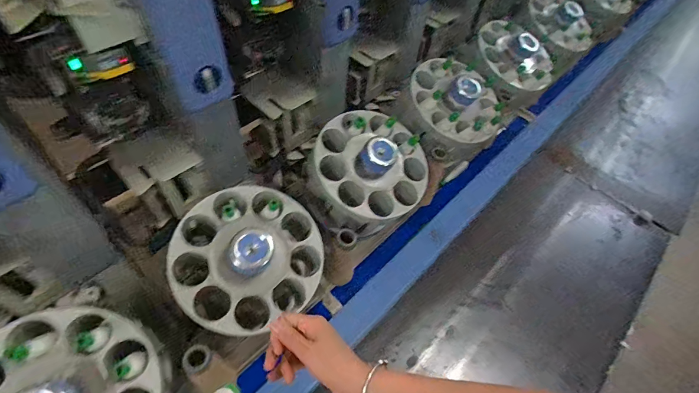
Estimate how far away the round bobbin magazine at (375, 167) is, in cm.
72.6
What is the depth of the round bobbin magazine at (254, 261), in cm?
58.5
